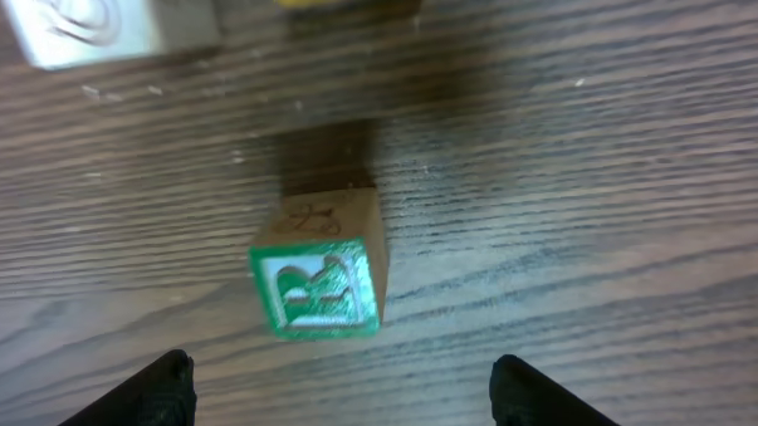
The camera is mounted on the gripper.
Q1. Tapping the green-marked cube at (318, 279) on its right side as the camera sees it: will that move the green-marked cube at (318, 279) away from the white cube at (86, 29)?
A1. no

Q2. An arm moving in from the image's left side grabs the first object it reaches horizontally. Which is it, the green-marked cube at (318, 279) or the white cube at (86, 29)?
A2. the white cube

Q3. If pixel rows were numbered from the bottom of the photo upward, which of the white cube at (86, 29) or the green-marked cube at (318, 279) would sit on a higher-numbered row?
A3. the white cube

